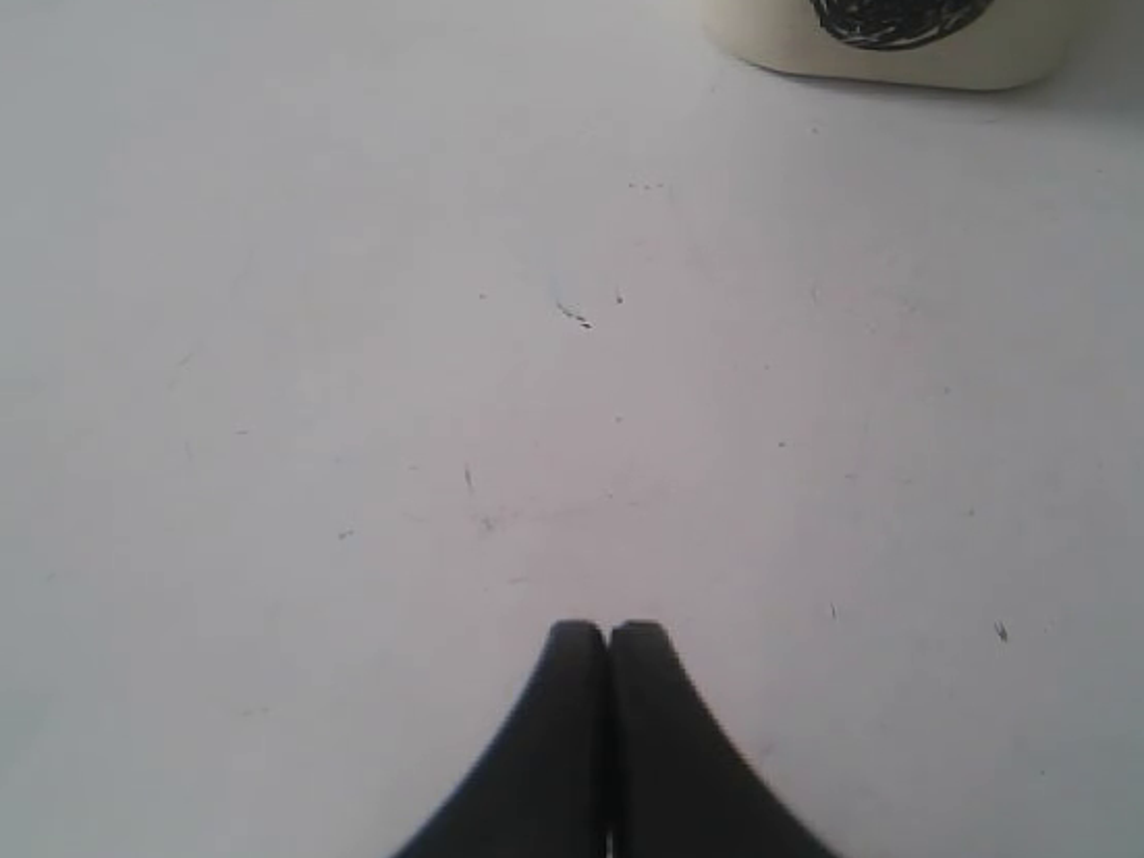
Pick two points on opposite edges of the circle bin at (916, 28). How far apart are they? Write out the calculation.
Actual size: about 13.7 cm
Edge pixels: (709, 30), (1076, 30)
Size in pixels = 1076 - 709 = 367 px
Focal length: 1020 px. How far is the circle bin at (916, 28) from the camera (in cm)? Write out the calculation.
Distance = focal length * actual size / size in pixels = 1020 * 13.7 / 367 = 38.1 cm
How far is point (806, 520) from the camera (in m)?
0.266
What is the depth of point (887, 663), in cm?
24.1
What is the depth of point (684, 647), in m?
0.240
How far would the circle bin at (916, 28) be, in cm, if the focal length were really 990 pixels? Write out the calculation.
Distance = focal length * actual size / size in pixels = 990 * 13.7 / 367 = 37.0 cm
